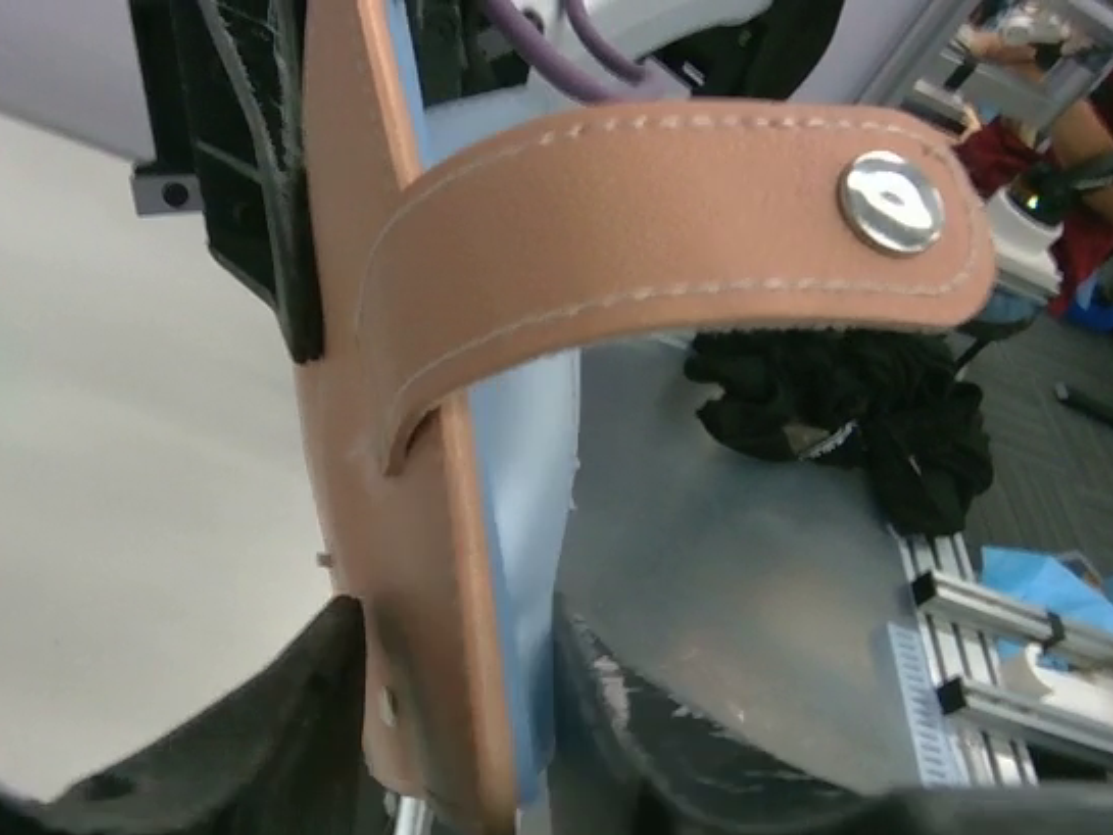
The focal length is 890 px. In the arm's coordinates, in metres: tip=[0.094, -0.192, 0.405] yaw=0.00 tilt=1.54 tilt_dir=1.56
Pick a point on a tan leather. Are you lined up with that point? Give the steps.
Tan leather: pixel (636, 219)
Where the gripper would land if lowered vertically: (450, 602)
Offset right in the picture ≈ -0.005 m, after correcting for the viewing angle (in raw pixels, the point is right of the landing spot)
Offset up in the picture ≈ -0.002 m
Picture right, in the arm's axes = (cos(yaw), sin(yaw)) = (cos(0.00), sin(0.00)) = (1.000, 0.000)
Picture up, in the arm's axes = (-sin(yaw), cos(yaw)) = (0.000, 1.000)
Move = offset right * picture right + offset up * picture up = -0.005 * (1.000, 0.000) + (-0.002) * (0.000, 1.000) = (-0.005, -0.002) m
Goal = tip + move = (0.094, -0.192) + (-0.005, -0.002) = (0.089, -0.194) m
Length of the move = sqrt((-0.005)^2 + (-0.002)^2) = 0.005 m
Lined up (within 0.02 m)? 0.005 < 0.02, so yes
